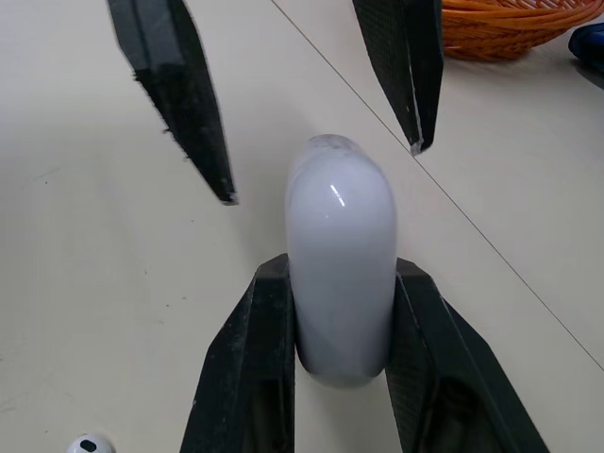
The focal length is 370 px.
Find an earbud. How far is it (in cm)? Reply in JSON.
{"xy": [341, 211], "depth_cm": 6.4}
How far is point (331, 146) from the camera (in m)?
0.08
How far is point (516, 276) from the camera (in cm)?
24.5
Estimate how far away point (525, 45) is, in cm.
38.4
